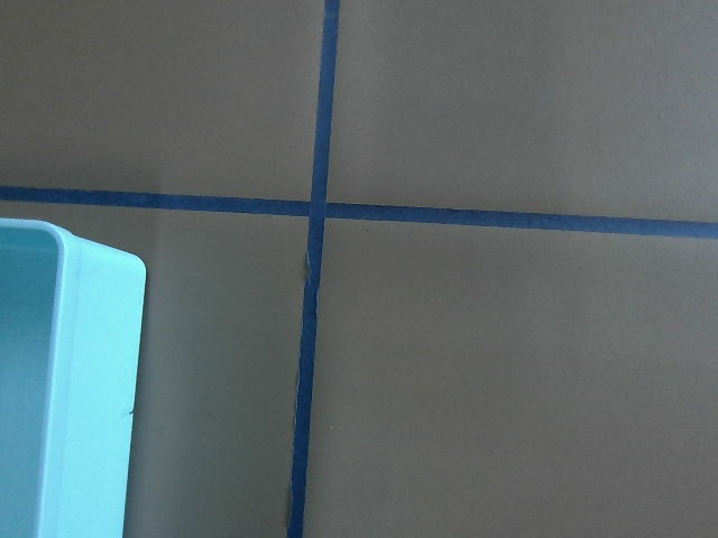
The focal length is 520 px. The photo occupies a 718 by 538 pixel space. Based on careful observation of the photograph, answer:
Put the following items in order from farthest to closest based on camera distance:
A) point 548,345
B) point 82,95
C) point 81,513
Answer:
point 82,95 → point 548,345 → point 81,513

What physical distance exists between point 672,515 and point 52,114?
1.622 feet

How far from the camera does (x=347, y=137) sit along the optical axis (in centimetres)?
35.2

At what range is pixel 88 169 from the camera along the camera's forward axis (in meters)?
0.36

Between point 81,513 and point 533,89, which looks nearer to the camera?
point 81,513

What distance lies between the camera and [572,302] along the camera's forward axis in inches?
13.35

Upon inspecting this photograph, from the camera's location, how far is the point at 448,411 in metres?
0.34

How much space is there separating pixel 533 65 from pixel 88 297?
309 millimetres

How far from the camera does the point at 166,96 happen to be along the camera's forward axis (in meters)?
0.36

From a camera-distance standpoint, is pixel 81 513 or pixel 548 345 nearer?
pixel 81 513

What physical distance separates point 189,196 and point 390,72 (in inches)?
6.37

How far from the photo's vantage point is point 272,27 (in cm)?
35.8

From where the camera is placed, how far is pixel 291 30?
1.171ft

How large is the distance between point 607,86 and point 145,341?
354 millimetres

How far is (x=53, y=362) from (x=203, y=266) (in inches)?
4.81

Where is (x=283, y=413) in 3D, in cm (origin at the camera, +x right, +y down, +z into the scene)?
(-5.1, 9.7, 34.5)

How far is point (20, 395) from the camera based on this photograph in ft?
1.15

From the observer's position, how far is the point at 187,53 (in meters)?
0.36

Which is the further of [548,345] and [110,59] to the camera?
[110,59]

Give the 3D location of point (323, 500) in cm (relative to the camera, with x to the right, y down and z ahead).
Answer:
(-2.4, 15.3, 34.1)

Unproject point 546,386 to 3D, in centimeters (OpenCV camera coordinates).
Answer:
(12.1, 7.7, 33.7)

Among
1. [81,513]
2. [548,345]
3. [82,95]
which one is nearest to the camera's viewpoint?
[81,513]

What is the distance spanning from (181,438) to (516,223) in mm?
266
